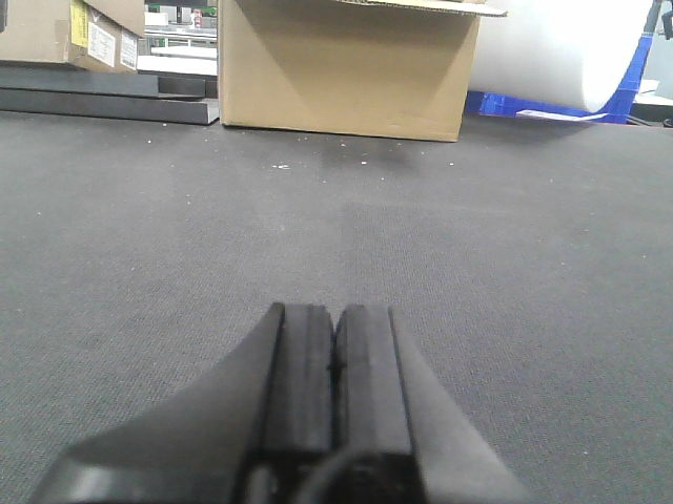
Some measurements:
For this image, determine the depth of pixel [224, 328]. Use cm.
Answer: 36.0 centimetres.
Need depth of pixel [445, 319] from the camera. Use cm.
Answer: 39.2 centimetres, roughly.
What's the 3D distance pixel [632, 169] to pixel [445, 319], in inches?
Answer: Approximately 25.7 inches.
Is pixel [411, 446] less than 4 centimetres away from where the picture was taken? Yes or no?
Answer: No
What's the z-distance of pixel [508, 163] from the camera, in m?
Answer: I'd estimate 0.848 metres.
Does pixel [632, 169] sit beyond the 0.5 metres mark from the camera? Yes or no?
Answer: Yes
